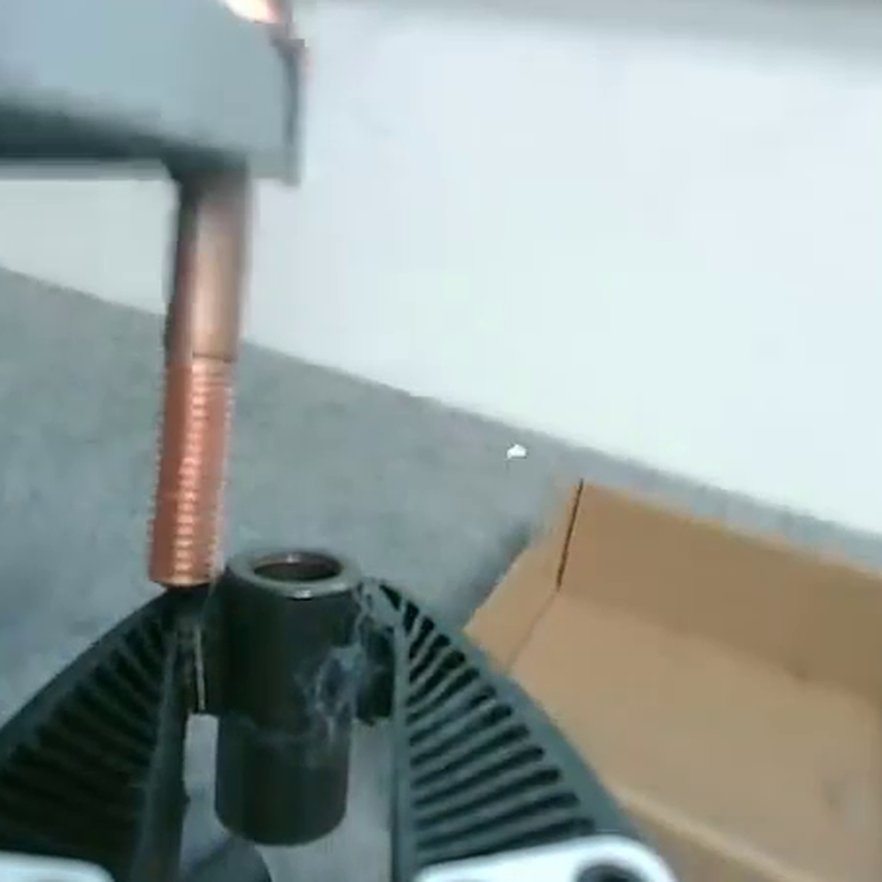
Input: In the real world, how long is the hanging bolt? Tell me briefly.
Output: Judging from the image, the hanging bolt is about 5.5 cm long.
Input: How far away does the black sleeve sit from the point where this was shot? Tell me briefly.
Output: In camera coordinates, the black sleeve has a depth of 11.1 cm.
